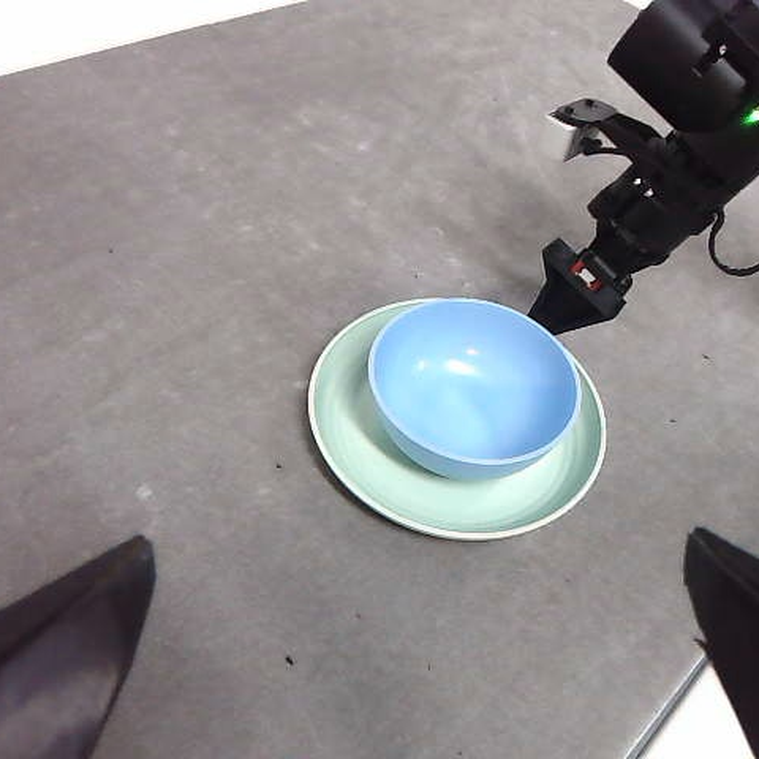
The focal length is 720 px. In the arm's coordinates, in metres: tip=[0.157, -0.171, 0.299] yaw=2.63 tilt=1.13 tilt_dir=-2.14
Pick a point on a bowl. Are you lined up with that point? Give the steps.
Bowl: at (473, 386)
Where the gripper would land if lowered vertically: below the picture
Error right in the picture ≈ 0.062 m
Error up in the picture ≈ 0.285 m
Picture right, in the arm's axes = (cos(yaw), sin(yaw)) = (cos(2.63), sin(2.63)) = (-0.872, 0.490)
Picture up, in the arm's axes = (-sin(yaw), cos(yaw)) = (-0.490, -0.872)
Move = error right × picture right + error up × picture up = 0.062 × (-0.872, 0.490) + 0.285 × (-0.490, -0.872) = (-0.194, -0.218) m
New position = tip + move = (0.157, -0.171) + (-0.194, -0.218) = (-0.037, -0.389) m
Length of the move = √((-0.194)² + (-0.218)²) = 0.292 m
Lined up (within 0.02 m)? 0.292 ≥ 0.02, so no
